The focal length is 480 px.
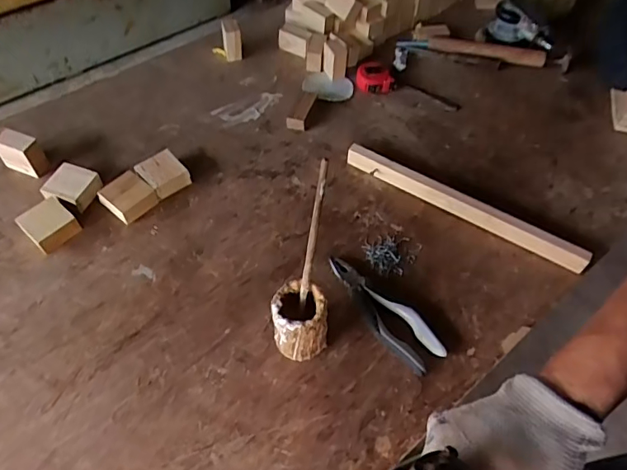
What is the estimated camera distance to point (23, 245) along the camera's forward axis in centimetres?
67.9

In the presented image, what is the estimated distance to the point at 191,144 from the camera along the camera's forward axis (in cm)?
79.6

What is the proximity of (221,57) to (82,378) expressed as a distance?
2.033ft

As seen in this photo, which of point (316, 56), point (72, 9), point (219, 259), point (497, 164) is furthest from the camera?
point (72, 9)

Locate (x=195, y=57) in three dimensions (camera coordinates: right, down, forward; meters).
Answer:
(-0.220, -0.332, 0.902)

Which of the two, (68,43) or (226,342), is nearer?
(226,342)

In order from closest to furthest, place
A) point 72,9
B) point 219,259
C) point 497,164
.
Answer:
point 219,259 < point 497,164 < point 72,9

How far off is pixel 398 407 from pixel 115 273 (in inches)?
16.32

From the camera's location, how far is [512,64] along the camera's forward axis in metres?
0.869

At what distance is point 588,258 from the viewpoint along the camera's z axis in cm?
65.1

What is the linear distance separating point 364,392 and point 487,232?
0.303 m

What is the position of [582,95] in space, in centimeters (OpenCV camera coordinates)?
(47.9, -24.8, 85.8)

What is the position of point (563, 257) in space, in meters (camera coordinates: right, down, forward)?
(0.341, 0.031, 0.660)

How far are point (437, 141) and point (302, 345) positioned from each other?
1.435ft

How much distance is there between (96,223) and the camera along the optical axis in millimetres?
705

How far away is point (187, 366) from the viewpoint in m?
0.600

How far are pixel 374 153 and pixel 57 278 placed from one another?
1.606 ft

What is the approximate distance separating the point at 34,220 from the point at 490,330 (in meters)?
0.649

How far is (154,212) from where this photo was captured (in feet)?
2.392

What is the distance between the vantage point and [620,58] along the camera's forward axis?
0.856 meters

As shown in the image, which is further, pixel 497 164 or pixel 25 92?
pixel 25 92

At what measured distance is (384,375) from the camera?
23.58 inches

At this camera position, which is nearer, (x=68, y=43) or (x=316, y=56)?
(x=316, y=56)
